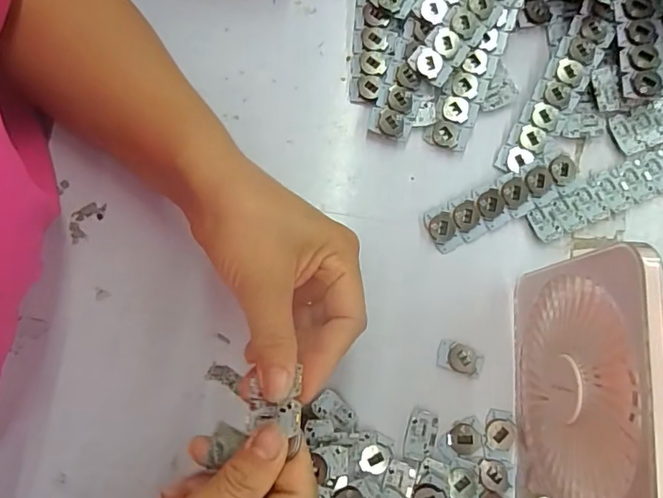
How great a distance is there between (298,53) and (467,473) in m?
0.307

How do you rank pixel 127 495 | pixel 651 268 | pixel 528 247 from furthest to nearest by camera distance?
pixel 528 247, pixel 127 495, pixel 651 268

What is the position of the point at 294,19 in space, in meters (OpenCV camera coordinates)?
(-0.028, -0.172, 0.374)

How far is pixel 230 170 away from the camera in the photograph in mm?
260

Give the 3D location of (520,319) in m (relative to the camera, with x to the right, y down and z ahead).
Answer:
(0.121, 0.045, 0.320)

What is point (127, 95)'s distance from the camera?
0.277 meters

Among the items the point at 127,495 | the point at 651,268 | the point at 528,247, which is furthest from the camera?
the point at 528,247

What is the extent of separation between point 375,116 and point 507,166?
0.097 meters

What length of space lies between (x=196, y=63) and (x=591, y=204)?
11.74 inches

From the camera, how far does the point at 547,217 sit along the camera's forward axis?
13.45 inches

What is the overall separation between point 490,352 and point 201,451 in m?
0.192

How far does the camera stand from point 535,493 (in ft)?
1.023

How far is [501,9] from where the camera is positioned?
346mm

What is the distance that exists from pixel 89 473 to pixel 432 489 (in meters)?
0.210

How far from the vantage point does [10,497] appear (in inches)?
12.11

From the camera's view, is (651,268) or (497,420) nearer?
(651,268)

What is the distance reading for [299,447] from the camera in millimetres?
240

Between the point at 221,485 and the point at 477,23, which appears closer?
the point at 221,485

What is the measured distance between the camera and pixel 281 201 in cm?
25.7

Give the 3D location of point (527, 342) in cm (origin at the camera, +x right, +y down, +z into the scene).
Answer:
(12.4, 5.9, 31.6)

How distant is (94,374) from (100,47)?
7.88 inches

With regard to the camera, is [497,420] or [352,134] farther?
[352,134]

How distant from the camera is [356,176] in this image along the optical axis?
1.149 ft
